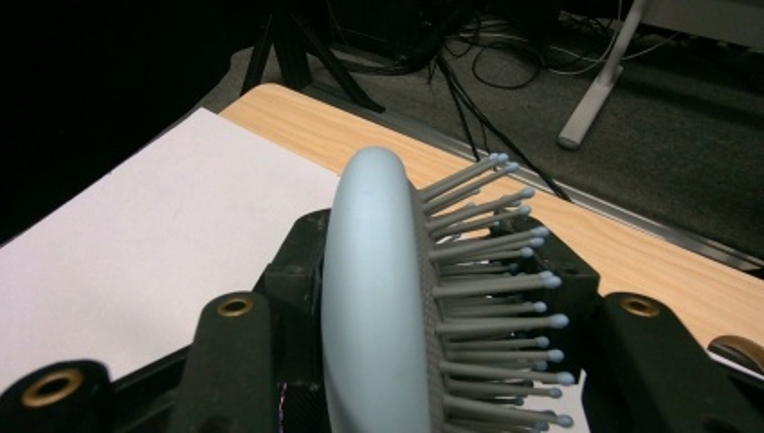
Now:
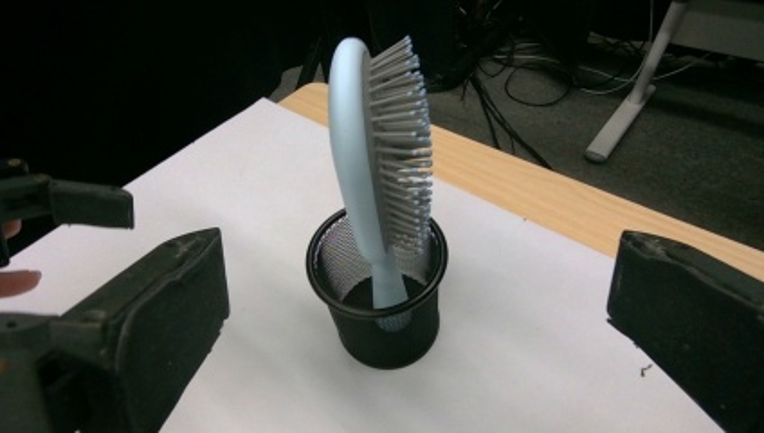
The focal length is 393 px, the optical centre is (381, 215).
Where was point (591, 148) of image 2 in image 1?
[563, 134]
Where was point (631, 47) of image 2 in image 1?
[598, 25]
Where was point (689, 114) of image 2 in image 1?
[656, 96]
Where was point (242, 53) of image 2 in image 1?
[181, 35]
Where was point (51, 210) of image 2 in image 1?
moved
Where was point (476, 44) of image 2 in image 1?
[441, 22]
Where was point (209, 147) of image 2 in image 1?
[132, 178]
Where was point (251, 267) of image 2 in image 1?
hidden
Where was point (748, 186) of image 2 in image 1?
[714, 170]
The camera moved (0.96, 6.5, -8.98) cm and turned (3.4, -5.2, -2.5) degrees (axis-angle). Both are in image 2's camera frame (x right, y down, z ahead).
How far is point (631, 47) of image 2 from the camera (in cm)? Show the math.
Same point in image 1: (598, 25)
Lens distortion: small
Corrected for the turn = (598, 25) rotated by (-3.4, 5.2, 2.5) degrees = (648, 54)
Shift in x = 648 − 631 = 17 px
Pixels from centre = 648 − 381 = 267 px
Depth = (focal length × move right − pixels from centre × move ahead) / shift = (393 × 0.96 − 267 × (-8.98)) / 17 = (377.28 − (-2397.66)) / 17 = 2774.94 / 17 = 163.2 cm
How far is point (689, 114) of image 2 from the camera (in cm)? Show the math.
Same point in image 1: (656, 96)
Lens distortion: small
Corrected for the turn = (656, 96) rotated by (-3.4, 5.2, 2.5) degrees = (713, 127)
Shift in x = 713 − 689 = 24 px
Pixels from centre = 713 − 381 = 332 px
Depth = (focal length × move right − pixels from centre × move ahead) / shift = (393 × 0.96 − 332 × (-8.98)) / 24 = (377.28 − (-2981.36)) / 24 = 3358.64 / 24 = 139.9 cm
